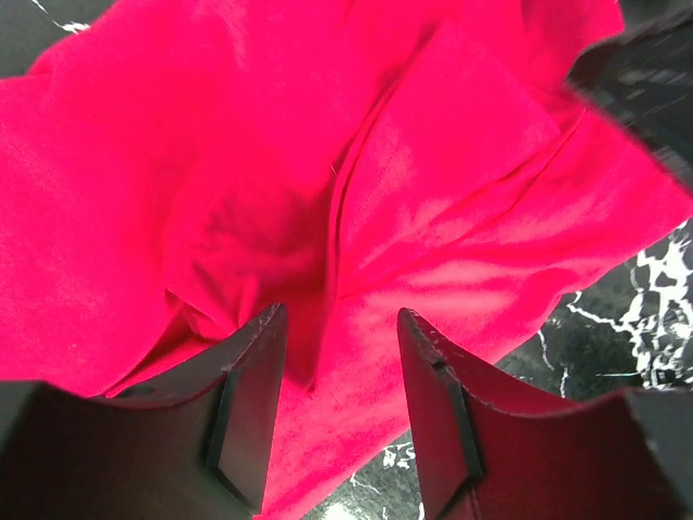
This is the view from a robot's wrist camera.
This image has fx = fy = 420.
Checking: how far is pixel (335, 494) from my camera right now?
Approximately 8.5 inches.
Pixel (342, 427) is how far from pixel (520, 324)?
Approximately 4.0 inches.
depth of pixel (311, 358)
Approximately 6.0 inches.
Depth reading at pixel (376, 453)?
Approximately 8.3 inches.
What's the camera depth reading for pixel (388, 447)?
Approximately 8.6 inches.
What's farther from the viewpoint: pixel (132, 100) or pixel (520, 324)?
Pixel (520, 324).
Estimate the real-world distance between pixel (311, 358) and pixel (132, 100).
Approximately 4.3 inches.
